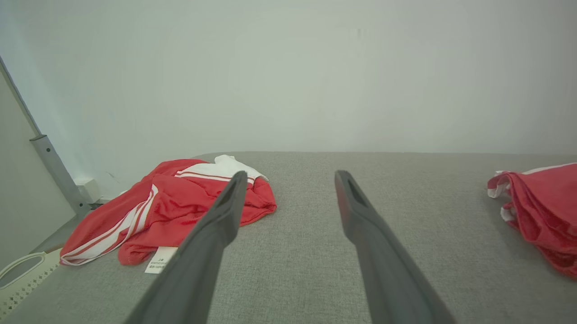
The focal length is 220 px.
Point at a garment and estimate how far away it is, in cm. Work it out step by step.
Position in the image: (145, 221)
Opposite edges: (65, 243), (260, 173)
Span in the image = √((260 − 65)² + (243 − 173)²) = 207 px
Physical span ≈ 28.3 cm
Distance from the camera = focal length × physical span / span in the image = 220 × 28.3 / 207 = 30.1 cm
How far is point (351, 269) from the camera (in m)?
0.222
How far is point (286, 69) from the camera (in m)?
0.559
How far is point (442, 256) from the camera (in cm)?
22.6
